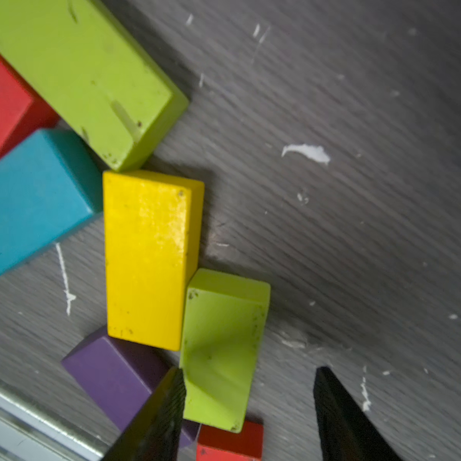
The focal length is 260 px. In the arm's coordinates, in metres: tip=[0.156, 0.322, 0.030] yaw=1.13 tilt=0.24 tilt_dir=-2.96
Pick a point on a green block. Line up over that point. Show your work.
Green block: at (221, 347)
Where the gripper would land: (256, 373)
Offset right in the image ≈ -0.012 m
Offset up in the image ≈ 0.010 m
Image right, in the arm's axes = (cos(yaw), sin(yaw)) = (cos(1.13), sin(1.13)) = (0.427, 0.904)
Image up, in the arm's axes = (-sin(yaw), cos(yaw)) = (-0.904, 0.427)
Move = offset right · image right + offset up · image up = -0.012 · (0.427, 0.904) + 0.010 · (-0.904, 0.427) = (-0.014, -0.007) m
Target = tip + move = (0.156, 0.322) + (-0.014, -0.007) = (0.142, 0.315) m
Distance to move = √((-0.014)² + (-0.007)²) = 0.016 m
Already lined up (within 0.02 m)? 0.016 < 0.02, so yes
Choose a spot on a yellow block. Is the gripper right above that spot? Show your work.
Yellow block: at (147, 259)
Where the gripper would land: (256, 373)
Offset right in the image ≈ -0.038 m
Offset up in the image ≈ 0.042 m
Image right, in the arm's axes = (cos(yaw), sin(yaw)) = (cos(1.13), sin(1.13)) = (0.427, 0.904)
Image up, in the arm's axes = (-sin(yaw), cos(yaw)) = (-0.904, 0.427)
Move = offset right · image right + offset up · image up = -0.038 · (0.427, 0.904) + 0.042 · (-0.904, 0.427) = (-0.054, -0.016) m
Target = tip + move = (0.156, 0.322) + (-0.054, -0.016) = (0.102, 0.306) m
Distance to move = √((-0.054)² + (-0.016)²) = 0.056 m
Lined up (within 0.02 m)? 0.056 ≥ 0.02, so no
